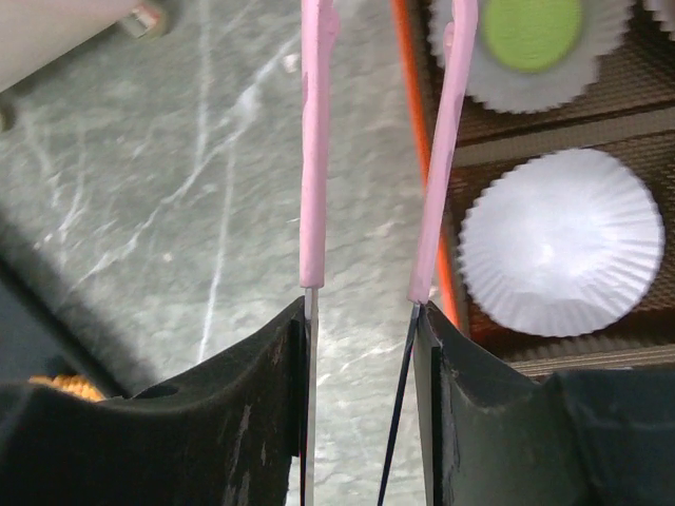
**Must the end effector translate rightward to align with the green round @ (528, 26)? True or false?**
true

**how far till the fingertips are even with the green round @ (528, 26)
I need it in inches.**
5.2 in

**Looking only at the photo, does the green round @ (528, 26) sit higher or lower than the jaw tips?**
higher

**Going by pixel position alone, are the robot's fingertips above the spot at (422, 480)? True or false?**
true

